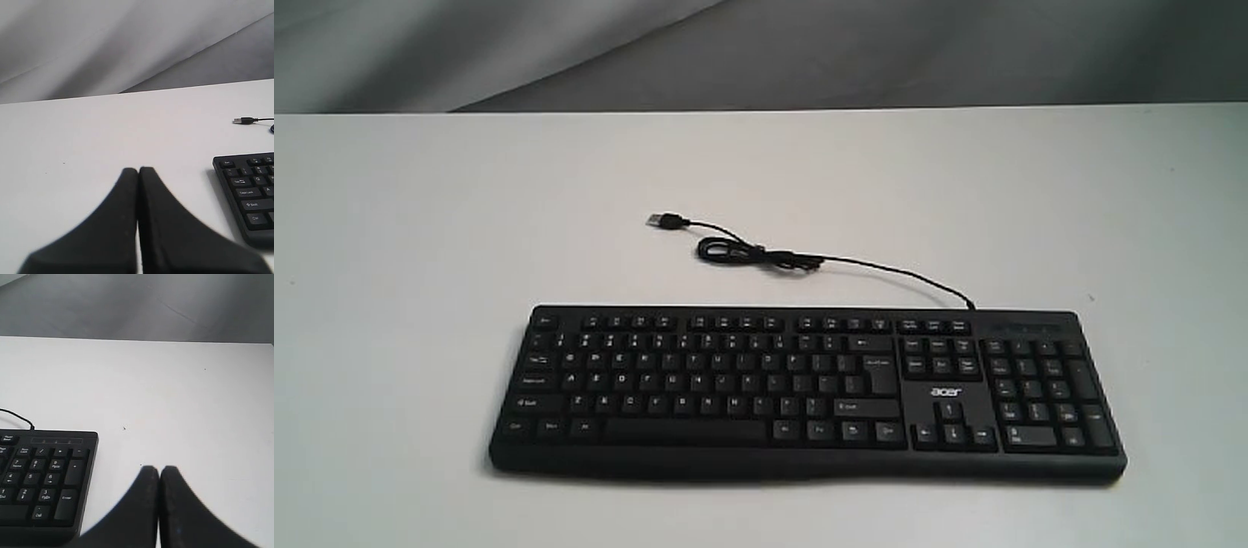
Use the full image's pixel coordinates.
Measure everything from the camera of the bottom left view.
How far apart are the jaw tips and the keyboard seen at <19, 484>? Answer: 0.234 metres.
